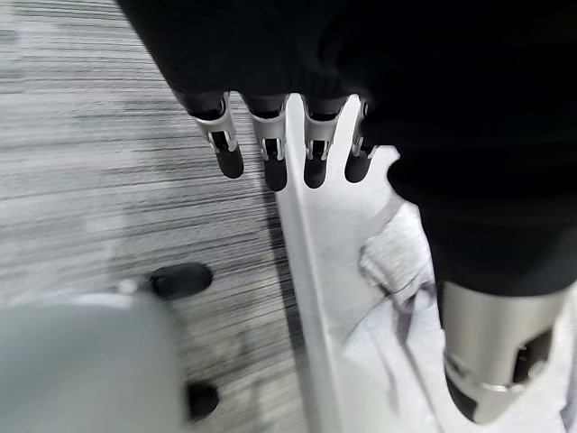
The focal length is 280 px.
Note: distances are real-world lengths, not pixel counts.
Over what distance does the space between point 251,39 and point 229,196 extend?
53.9 cm

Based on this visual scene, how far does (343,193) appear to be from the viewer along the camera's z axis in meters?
0.337

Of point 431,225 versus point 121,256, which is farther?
point 121,256

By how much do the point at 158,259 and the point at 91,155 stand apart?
0.216m

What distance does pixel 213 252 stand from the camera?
0.568 metres

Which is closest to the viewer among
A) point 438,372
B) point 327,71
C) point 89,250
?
point 327,71

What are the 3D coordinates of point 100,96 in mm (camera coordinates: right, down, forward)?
(-350, -246, 510)

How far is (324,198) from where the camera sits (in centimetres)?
33.6

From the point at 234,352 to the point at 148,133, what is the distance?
1.515 ft

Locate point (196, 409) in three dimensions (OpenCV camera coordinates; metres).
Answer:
(-0.184, 0.332, 0.533)

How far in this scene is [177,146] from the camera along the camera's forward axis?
551mm

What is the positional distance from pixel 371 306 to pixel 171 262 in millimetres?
390

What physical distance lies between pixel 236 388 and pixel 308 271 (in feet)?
1.252

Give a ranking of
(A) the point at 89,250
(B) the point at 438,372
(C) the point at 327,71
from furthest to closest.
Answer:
(A) the point at 89,250 → (B) the point at 438,372 → (C) the point at 327,71

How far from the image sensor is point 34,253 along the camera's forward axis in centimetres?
47.3

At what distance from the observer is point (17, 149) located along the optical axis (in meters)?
0.468

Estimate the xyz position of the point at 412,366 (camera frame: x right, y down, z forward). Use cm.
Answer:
(13.0, 14.8, 31.2)

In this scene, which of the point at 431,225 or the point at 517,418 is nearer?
the point at 431,225

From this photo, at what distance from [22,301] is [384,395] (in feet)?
1.880

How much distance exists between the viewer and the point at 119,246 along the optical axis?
0.513m

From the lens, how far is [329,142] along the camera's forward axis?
165 millimetres

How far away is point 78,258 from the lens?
49.3 centimetres

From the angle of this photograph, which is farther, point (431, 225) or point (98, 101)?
point (98, 101)
